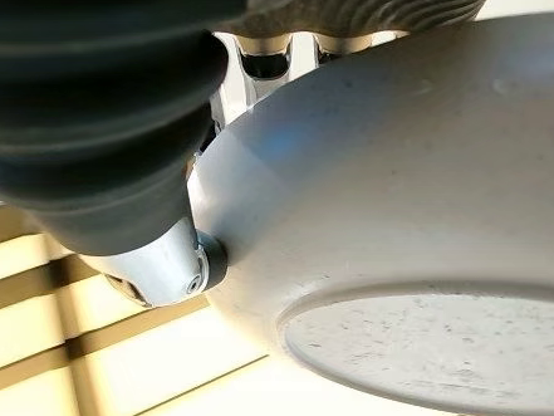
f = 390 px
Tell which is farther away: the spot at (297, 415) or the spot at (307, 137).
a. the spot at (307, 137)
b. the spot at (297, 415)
b.
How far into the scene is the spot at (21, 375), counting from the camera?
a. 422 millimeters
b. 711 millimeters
b.
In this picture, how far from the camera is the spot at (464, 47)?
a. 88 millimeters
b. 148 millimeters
a.
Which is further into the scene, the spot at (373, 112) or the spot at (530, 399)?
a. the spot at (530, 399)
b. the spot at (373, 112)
a.
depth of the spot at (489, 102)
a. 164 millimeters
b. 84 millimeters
b.
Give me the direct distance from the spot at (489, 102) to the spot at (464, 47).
14 millimeters
